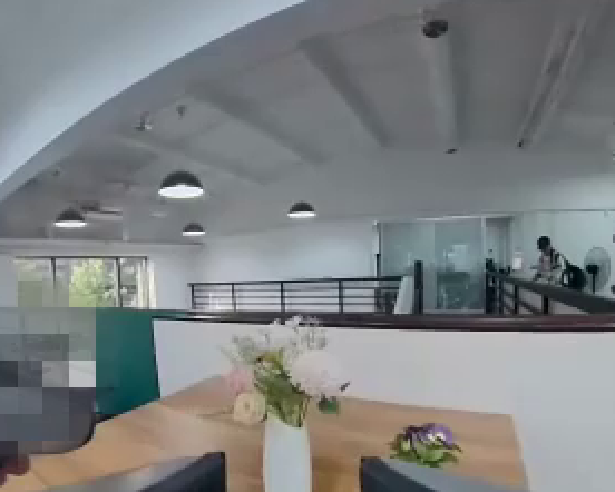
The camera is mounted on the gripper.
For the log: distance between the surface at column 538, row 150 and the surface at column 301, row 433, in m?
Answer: approx 6.470 meters
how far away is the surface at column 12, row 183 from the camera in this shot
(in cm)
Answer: That's 249.0 centimeters.
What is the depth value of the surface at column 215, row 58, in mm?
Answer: I'd say 1437 millimeters.
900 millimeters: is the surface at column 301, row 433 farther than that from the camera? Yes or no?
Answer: No
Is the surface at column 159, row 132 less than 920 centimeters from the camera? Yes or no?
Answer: Yes
